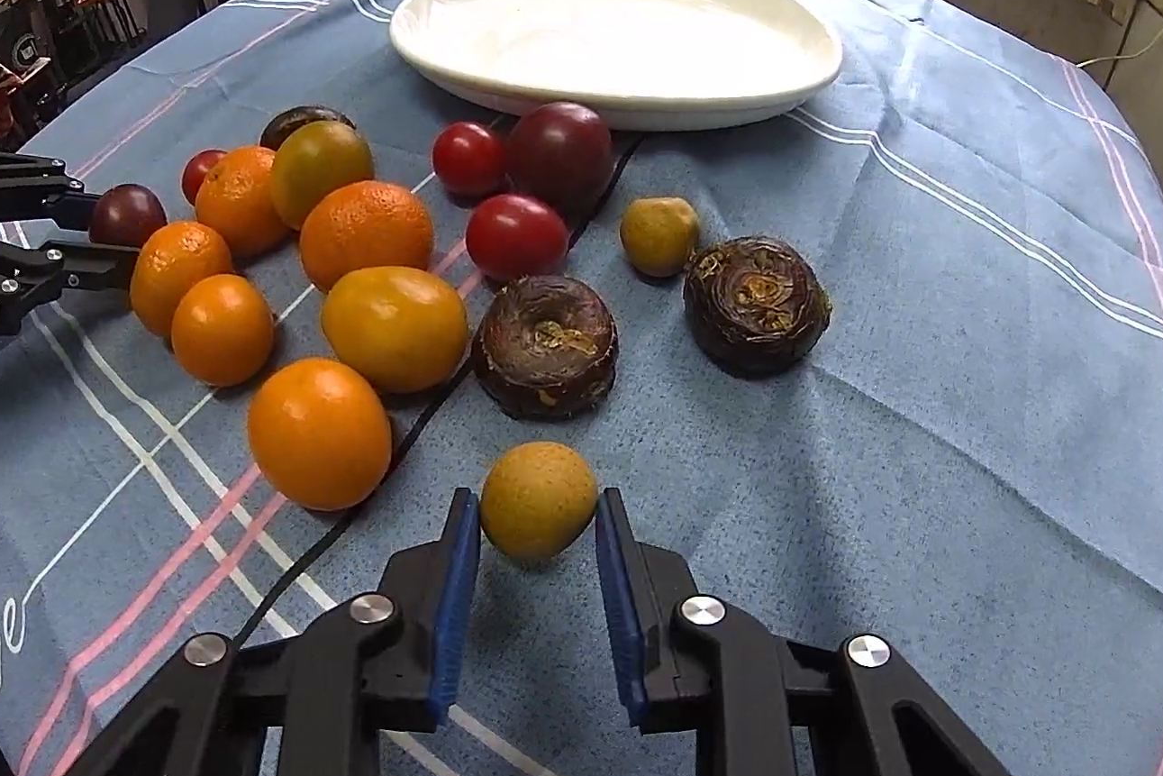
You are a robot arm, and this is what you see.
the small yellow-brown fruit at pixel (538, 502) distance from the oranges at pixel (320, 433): 2.1 inches.
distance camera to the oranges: 4.8 inches.
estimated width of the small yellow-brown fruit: 1.1 inches.
